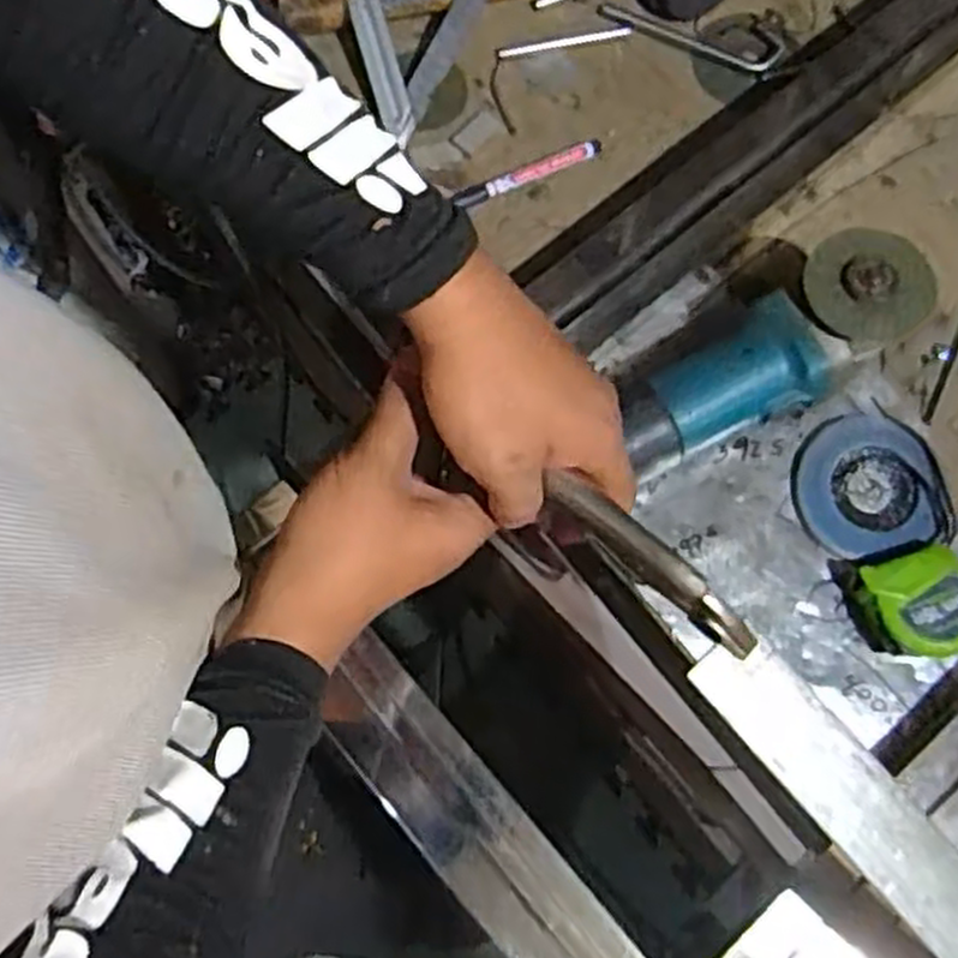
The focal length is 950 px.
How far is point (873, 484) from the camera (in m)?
0.609
